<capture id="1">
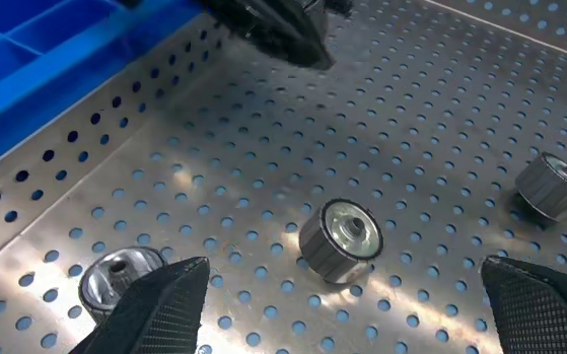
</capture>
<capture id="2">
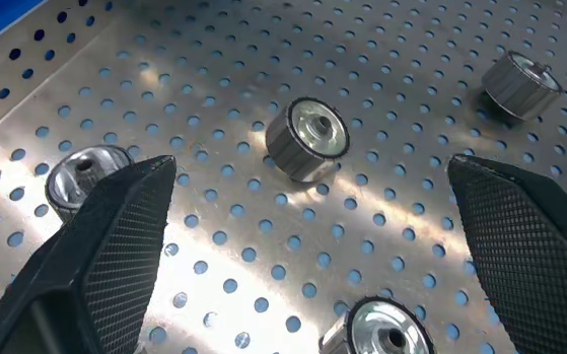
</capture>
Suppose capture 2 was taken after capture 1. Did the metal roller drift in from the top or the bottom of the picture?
The bottom

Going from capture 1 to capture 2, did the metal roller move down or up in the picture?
Up

